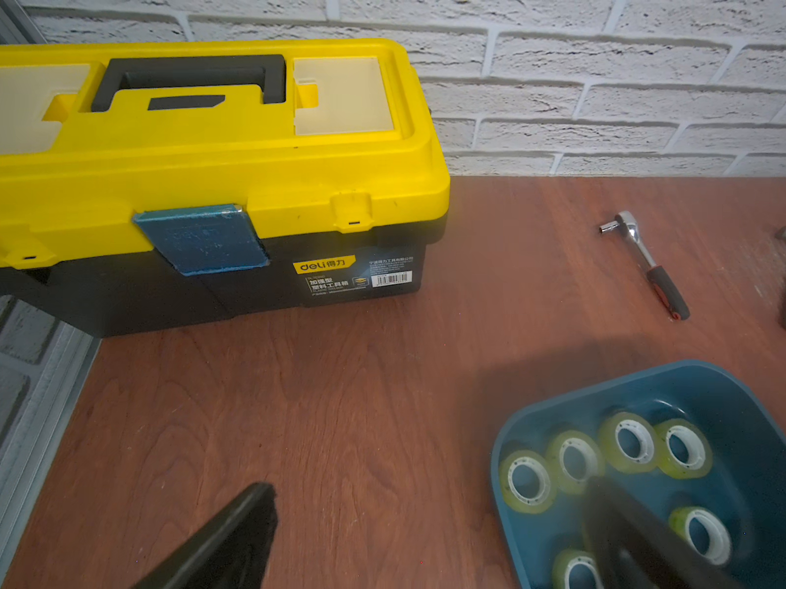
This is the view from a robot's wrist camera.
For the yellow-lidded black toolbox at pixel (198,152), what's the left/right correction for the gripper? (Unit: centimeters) 14.8 centimeters left or so.
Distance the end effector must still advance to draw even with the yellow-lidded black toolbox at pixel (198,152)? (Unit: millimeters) 164 millimeters or so.
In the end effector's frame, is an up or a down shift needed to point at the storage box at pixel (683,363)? Shift down.
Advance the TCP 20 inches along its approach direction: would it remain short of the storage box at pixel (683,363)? No
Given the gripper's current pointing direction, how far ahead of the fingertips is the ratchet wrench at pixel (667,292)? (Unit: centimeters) Still 29.7 centimeters.
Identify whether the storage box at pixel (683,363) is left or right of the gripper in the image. My answer: right.
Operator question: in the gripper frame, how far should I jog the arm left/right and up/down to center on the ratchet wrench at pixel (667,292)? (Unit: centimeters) Shift 28.2 centimeters right and 8.1 centimeters down.
